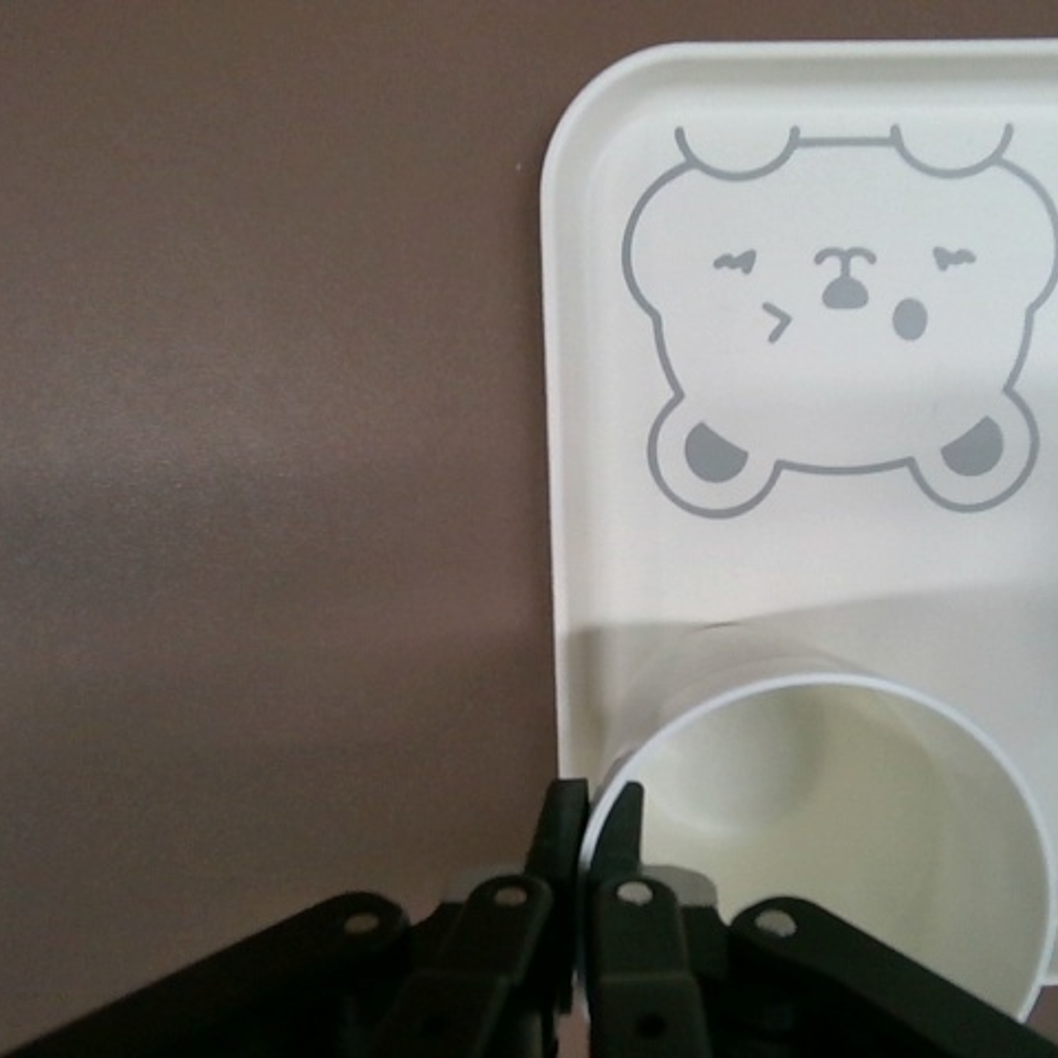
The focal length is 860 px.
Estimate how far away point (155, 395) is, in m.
0.203
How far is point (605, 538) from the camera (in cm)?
20.5
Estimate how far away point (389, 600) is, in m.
0.209
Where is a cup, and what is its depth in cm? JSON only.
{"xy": [807, 776], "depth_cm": 21.2}
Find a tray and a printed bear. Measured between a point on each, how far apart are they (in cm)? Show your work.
Tray: at (944, 342), depth ≈ 20.3 cm
Printed bear: at (843, 292), depth ≈ 20.1 cm
Offset across the image ≈ 2.7 cm
Depth offset = 20.3 − 20.1 = 0.2 cm
Straight-line distance = √(offset across the image² + depth offset²) = √(2.7² + 0.2²) = 2.7 cm
